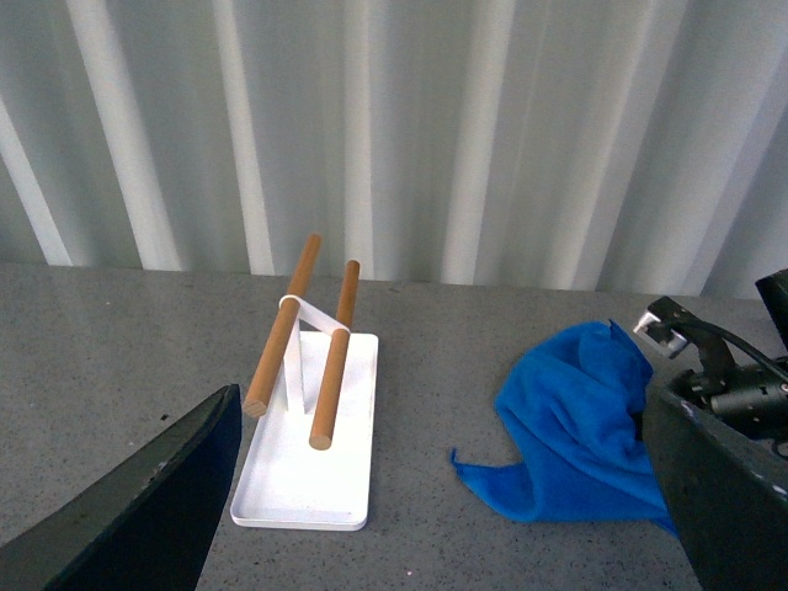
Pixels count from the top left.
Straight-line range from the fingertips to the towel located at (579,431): 14.8 inches.
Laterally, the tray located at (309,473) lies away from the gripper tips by 3.2 inches left.
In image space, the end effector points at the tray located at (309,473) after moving down.
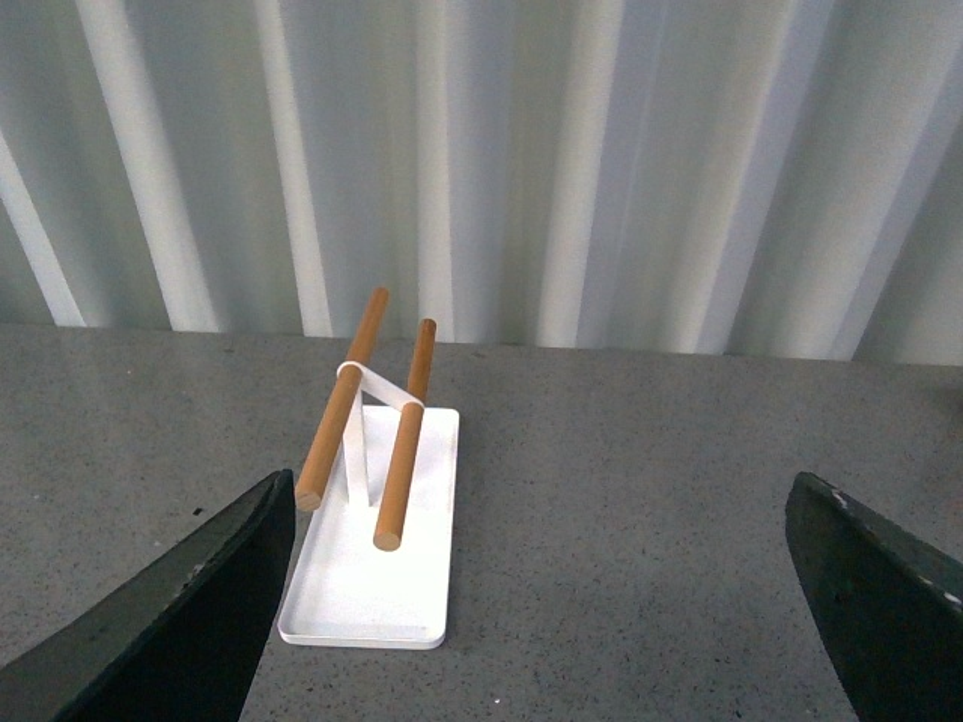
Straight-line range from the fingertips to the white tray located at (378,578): 14.1 inches.
